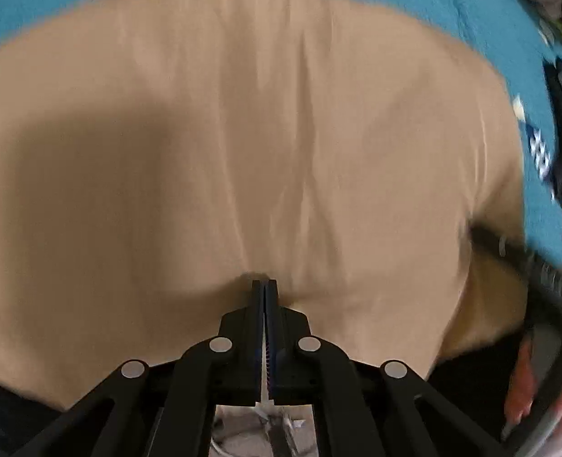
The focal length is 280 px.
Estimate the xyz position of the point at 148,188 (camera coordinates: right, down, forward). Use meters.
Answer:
(-0.065, -0.020, 0.128)

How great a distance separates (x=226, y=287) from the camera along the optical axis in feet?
0.469

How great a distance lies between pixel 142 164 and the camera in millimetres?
125

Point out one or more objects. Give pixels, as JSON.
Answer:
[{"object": "tan padded garment", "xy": [216, 154]}]

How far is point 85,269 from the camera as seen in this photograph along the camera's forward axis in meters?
0.123

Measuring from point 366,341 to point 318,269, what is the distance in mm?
65

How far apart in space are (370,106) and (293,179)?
0.065m

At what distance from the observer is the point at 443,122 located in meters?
0.160

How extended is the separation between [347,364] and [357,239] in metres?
0.094

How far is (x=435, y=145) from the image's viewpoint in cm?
16.0

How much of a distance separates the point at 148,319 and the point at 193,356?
8.0cm

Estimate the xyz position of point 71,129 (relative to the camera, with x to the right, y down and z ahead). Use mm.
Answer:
(-110, -52, 113)

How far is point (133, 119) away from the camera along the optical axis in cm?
12.1

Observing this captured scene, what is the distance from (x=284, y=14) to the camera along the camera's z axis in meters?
0.133

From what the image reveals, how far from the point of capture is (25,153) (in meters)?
0.105
